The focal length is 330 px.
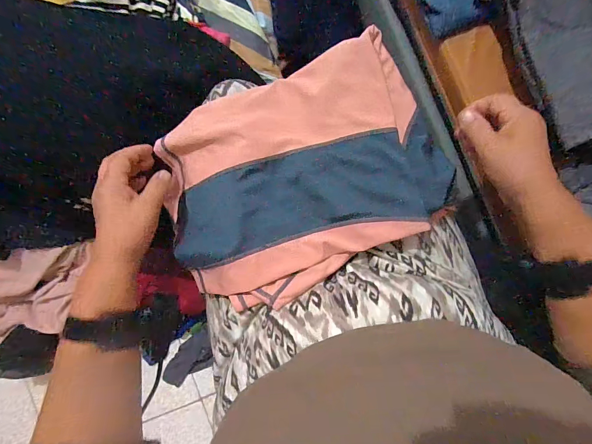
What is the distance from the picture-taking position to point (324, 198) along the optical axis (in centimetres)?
38.5

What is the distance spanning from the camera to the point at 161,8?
516mm

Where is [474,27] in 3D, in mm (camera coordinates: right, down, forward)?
(243, -265, 444)

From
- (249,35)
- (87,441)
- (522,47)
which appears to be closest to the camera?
(87,441)

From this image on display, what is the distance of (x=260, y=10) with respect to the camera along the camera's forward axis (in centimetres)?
57.3

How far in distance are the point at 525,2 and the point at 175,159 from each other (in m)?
0.462

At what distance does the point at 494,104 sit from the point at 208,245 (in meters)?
0.341

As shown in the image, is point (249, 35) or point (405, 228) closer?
point (405, 228)

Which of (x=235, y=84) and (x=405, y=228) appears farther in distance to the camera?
(x=235, y=84)

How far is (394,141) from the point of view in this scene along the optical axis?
1.217ft

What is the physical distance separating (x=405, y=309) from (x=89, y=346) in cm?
30.3

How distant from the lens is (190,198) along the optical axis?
40.4cm

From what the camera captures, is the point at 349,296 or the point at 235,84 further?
the point at 235,84

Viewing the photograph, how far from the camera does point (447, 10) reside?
444 millimetres

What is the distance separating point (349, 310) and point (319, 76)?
0.872 ft

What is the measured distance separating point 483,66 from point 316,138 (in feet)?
0.903

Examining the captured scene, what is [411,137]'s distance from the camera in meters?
0.376

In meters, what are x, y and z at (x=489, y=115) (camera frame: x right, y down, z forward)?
(0.199, -0.109, 0.334)

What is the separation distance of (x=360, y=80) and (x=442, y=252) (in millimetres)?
218

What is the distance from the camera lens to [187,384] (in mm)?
845

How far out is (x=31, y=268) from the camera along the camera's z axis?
2.256 ft

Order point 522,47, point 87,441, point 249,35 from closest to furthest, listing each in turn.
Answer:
1. point 87,441
2. point 522,47
3. point 249,35

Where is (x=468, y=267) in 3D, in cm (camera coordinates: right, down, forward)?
(21.0, 5.5, 39.8)
